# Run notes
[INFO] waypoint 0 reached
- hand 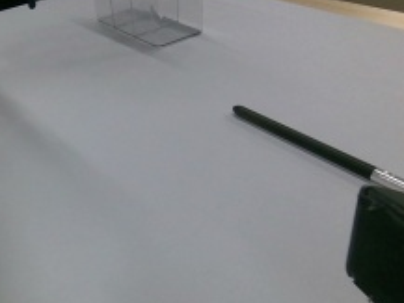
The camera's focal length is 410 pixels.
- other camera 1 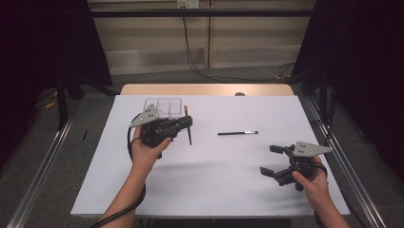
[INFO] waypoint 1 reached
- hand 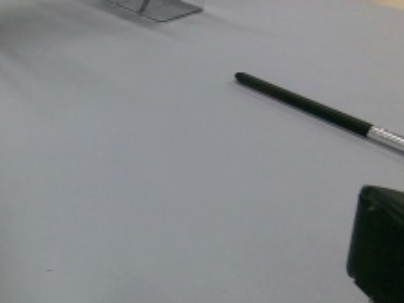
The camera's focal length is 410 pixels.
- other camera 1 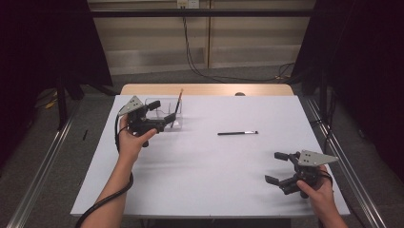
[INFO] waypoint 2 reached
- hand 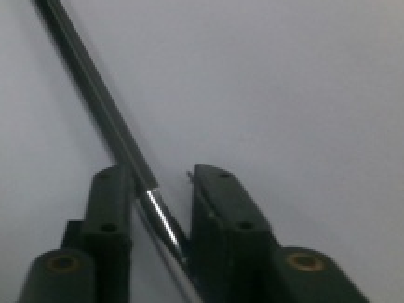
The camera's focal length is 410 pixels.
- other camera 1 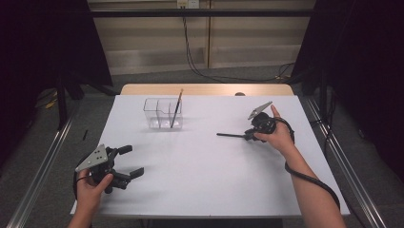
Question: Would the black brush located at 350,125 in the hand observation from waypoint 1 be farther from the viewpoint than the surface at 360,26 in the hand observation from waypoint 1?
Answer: No

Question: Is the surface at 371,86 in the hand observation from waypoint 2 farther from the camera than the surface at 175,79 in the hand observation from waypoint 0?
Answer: No

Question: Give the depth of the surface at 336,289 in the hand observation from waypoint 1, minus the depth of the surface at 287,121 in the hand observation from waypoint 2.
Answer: 1.4 inches

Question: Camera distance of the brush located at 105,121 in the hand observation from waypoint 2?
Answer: Approx. 4.6 inches

